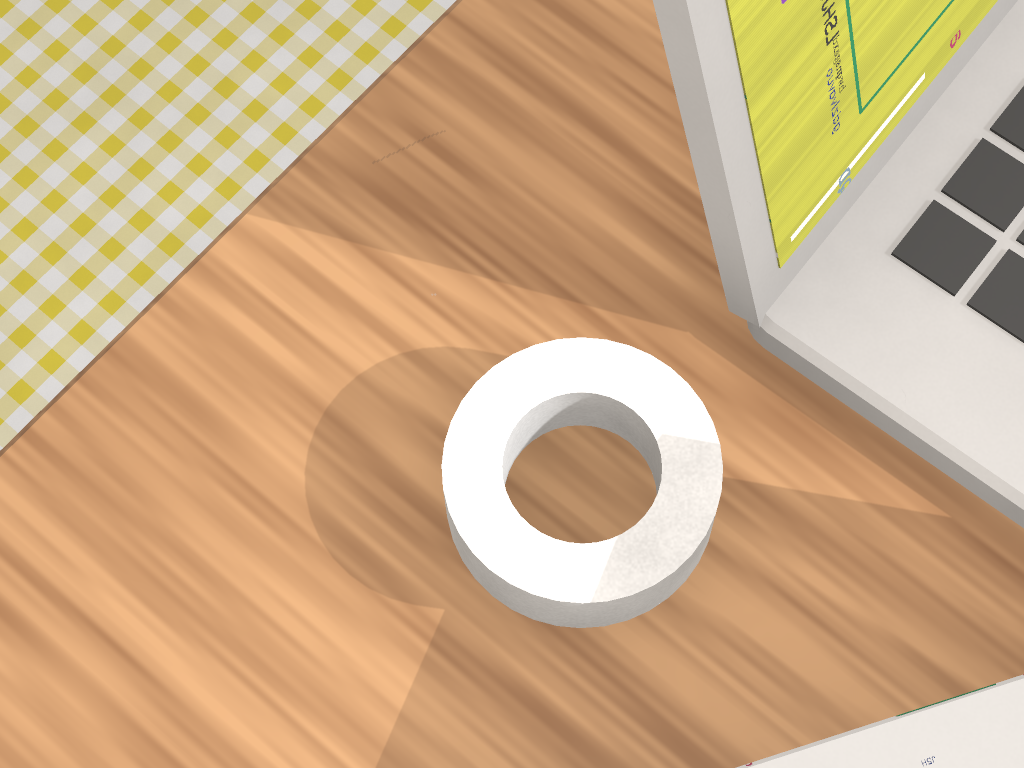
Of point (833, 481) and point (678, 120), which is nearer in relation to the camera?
point (833, 481)

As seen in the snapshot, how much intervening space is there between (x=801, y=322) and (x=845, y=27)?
0.213 ft

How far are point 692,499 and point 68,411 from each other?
135 mm

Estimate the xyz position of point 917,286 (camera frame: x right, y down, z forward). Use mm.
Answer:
(86, -21, 410)

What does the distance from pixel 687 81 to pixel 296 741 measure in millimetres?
152

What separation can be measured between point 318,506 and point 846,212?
0.422 ft

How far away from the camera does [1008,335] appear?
1.332 feet

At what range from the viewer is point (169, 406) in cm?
41.6

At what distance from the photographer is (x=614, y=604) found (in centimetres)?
38.2

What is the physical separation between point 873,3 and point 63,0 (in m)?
0.89

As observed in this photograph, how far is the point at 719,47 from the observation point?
34.1 centimetres

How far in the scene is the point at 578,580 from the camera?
38.0 cm

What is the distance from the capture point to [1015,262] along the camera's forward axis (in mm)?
411

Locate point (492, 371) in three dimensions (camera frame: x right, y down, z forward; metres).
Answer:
(-0.004, -0.003, 0.397)

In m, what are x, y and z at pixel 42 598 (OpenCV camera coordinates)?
(-0.097, 0.044, 0.400)

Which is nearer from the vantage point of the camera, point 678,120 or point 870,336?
point 870,336

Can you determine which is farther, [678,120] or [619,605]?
[678,120]

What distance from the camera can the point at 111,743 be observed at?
0.39m

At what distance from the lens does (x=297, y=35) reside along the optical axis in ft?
3.84

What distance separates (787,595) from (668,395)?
0.05 metres

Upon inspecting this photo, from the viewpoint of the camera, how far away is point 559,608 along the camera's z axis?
1.260 ft
